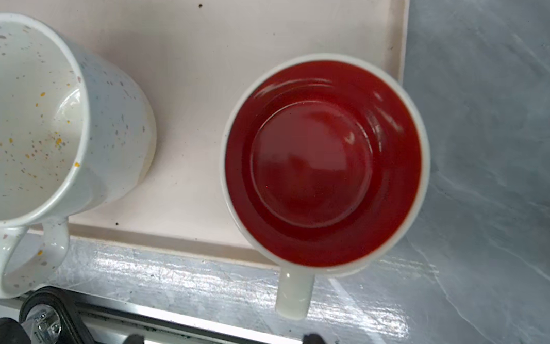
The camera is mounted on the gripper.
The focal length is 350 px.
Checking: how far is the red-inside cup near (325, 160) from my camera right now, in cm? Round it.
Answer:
around 22 cm
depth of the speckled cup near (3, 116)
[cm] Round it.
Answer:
around 18 cm
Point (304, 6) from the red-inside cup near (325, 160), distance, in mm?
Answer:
around 94 mm
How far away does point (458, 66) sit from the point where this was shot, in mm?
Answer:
around 225 mm
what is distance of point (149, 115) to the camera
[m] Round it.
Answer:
around 0.21 m
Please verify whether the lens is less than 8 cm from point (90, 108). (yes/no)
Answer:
no
